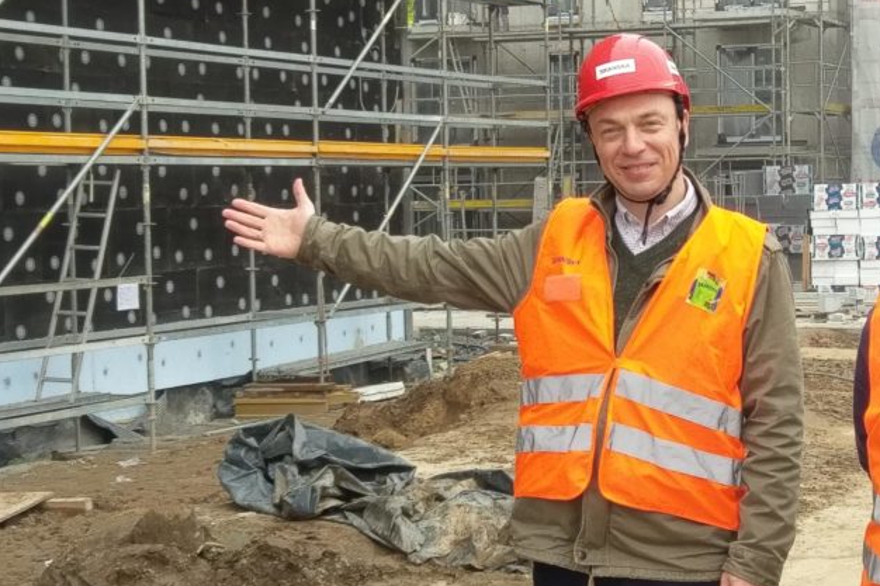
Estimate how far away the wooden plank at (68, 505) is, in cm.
710.0
